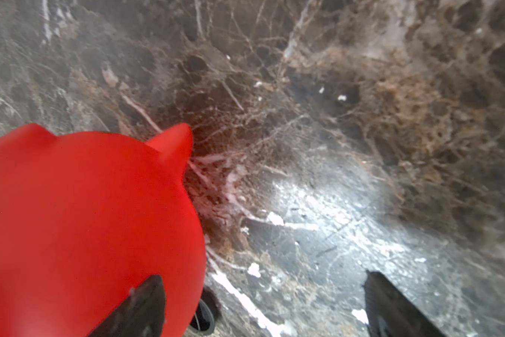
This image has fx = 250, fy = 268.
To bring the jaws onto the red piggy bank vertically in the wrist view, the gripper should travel 0.024 m up.
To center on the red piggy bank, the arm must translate left.
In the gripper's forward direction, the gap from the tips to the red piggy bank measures 0.008 m.
